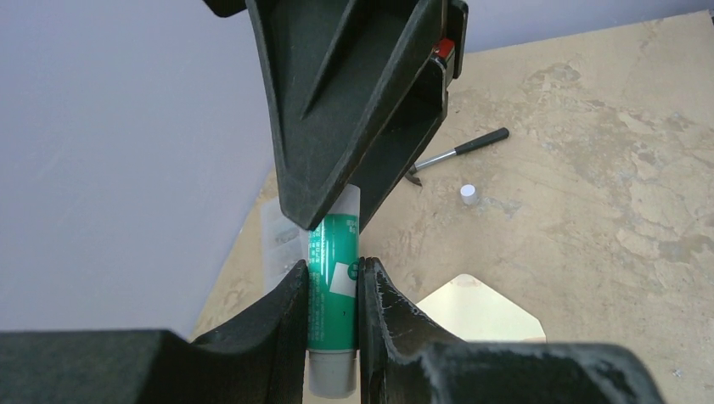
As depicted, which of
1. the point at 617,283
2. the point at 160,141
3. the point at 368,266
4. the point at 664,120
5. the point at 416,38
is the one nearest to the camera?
the point at 416,38

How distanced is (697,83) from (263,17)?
600mm

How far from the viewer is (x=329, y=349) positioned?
0.124 m

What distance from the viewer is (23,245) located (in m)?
0.407

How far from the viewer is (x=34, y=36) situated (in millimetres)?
415

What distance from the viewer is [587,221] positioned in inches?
16.65

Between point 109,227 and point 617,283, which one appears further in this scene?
point 109,227

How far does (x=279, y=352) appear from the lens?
0.077 meters

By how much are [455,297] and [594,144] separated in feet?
0.918

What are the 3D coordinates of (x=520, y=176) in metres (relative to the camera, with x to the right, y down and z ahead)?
(0.223, -0.035, 0.495)

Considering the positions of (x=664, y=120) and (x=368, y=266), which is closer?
(x=368, y=266)

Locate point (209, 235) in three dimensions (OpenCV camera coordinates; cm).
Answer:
(-25.0, 5.7, 61.8)

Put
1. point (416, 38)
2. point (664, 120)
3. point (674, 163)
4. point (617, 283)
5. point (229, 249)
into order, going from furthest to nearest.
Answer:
point (229, 249) > point (664, 120) > point (674, 163) > point (617, 283) > point (416, 38)

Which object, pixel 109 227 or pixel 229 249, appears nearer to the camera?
pixel 109 227

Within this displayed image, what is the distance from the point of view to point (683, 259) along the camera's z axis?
1.191ft

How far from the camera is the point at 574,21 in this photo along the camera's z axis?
0.610m

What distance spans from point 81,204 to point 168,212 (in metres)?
0.116

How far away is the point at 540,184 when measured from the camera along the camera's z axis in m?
0.475

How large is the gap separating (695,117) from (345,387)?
0.555 m

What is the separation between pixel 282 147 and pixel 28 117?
0.467 meters

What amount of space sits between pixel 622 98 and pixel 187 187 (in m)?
0.659

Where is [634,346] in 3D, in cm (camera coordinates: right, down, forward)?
(26.4, 13.8, 33.8)

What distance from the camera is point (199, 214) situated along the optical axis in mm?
603
